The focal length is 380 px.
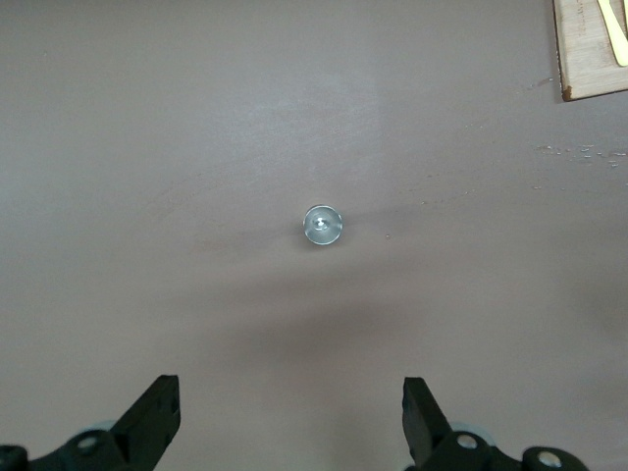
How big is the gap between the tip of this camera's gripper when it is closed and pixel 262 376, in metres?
0.481

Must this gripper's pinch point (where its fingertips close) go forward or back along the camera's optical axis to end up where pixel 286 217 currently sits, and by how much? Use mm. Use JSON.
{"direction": "forward", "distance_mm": 415}

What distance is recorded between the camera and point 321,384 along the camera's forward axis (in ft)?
2.025

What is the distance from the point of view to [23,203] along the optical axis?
0.561 m

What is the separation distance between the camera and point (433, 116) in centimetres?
56.7

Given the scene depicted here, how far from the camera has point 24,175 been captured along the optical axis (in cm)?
55.5

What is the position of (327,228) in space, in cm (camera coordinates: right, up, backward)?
(1.5, 1.7, -56.1)

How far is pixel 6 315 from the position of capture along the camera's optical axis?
1.908 ft

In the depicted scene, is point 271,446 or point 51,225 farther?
point 271,446

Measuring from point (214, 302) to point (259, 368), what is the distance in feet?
0.424

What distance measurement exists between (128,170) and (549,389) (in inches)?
30.08

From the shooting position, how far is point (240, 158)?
565mm

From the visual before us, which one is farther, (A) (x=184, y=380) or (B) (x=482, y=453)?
(A) (x=184, y=380)

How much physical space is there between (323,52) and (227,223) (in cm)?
28.7

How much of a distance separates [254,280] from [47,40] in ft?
1.474

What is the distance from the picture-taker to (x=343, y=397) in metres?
0.622

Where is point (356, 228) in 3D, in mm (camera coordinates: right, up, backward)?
(61, 18, -585)

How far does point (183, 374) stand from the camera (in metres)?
0.606

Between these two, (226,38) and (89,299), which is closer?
(226,38)

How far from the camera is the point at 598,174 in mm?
588

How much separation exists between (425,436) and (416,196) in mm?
494

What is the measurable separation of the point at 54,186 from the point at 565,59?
0.774 m

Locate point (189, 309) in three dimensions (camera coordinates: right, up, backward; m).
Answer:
(-0.199, -0.109, -0.592)

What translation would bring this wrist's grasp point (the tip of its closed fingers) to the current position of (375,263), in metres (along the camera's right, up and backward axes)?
(0.101, 0.025, -0.430)

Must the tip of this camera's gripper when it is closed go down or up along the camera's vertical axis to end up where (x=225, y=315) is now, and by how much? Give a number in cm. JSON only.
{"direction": "down", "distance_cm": 5.7}
